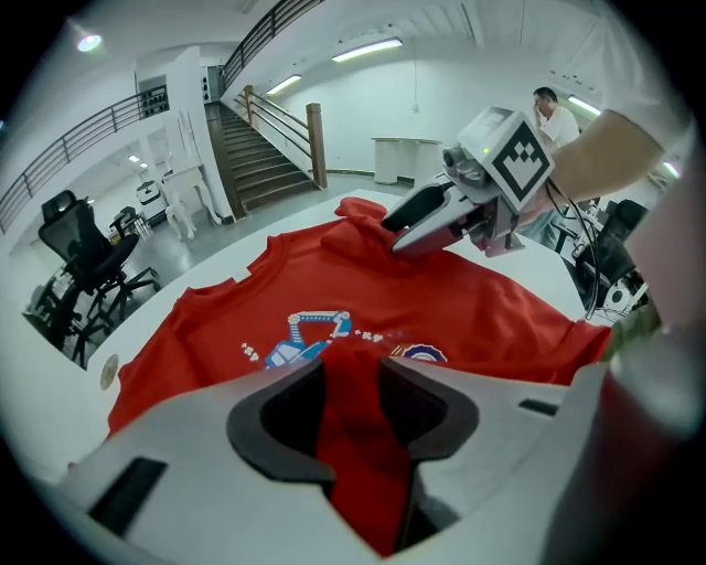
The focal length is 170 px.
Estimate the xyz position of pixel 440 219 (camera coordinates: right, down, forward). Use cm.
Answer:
(8.9, -6.2, 14.9)

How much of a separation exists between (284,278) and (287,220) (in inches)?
8.22

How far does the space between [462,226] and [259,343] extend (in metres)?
0.228

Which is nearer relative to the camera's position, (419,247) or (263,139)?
(419,247)

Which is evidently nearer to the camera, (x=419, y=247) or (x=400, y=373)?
(x=400, y=373)

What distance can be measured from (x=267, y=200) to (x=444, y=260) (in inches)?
96.20

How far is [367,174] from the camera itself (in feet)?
10.036

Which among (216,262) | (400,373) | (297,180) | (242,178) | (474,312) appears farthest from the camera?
(297,180)

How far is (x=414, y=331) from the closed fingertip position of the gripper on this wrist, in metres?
0.058

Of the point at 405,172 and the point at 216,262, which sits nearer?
the point at 216,262

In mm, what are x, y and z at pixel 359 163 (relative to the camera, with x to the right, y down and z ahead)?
(162, -2409, 3012)

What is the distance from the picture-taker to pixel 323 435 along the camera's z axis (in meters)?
0.086

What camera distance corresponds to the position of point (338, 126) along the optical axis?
2660 mm

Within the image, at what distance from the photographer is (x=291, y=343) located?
13.7 cm

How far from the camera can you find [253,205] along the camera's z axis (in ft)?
6.151

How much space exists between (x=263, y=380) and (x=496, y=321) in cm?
19.9

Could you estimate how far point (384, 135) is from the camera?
238.6cm

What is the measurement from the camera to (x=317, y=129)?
1.869 meters

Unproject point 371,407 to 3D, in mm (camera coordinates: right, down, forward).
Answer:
(14, 88, 99)

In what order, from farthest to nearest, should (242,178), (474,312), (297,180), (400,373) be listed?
(297,180), (242,178), (474,312), (400,373)

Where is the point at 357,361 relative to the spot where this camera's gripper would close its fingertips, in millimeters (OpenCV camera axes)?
(-3, 9, 11)

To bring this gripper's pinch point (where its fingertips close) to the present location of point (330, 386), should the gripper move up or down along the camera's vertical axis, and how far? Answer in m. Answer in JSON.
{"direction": "down", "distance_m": 0.025}

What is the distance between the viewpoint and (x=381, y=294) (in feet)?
0.575

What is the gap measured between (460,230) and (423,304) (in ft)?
0.281

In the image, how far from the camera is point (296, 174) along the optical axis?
2.361 metres

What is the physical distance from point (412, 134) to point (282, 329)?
336.7cm

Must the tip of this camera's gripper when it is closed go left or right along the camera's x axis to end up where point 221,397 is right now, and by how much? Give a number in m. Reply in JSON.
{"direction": "left", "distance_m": 0.060}
